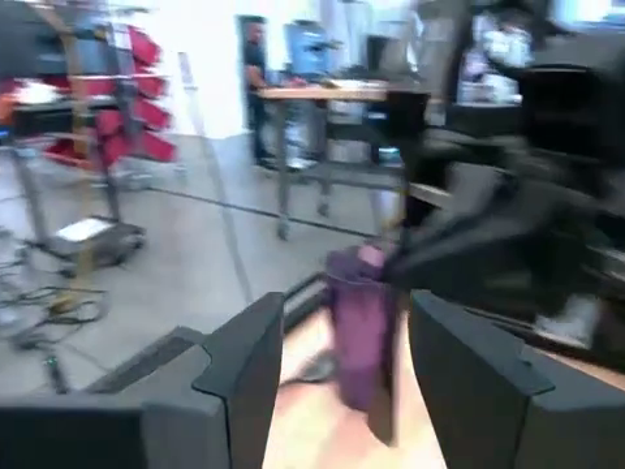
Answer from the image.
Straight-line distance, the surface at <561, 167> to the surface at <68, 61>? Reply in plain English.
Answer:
The distance of the surface at <561, 167> from the surface at <68, 61> is about 291.7 cm.
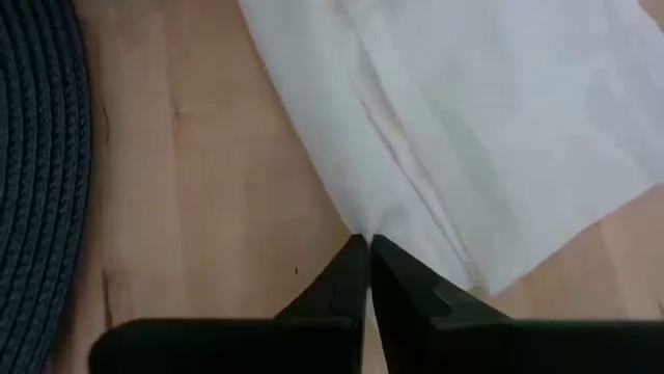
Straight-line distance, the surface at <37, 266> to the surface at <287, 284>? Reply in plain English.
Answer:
The distance of the surface at <37, 266> from the surface at <287, 284> is about 8.5 cm.
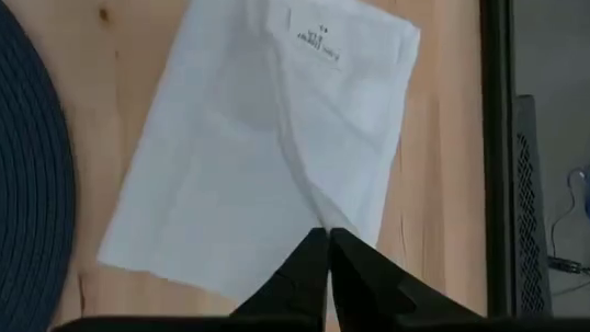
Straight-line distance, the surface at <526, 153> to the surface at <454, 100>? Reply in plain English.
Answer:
The distance of the surface at <526, 153> from the surface at <454, 100> is about 45.8 cm.
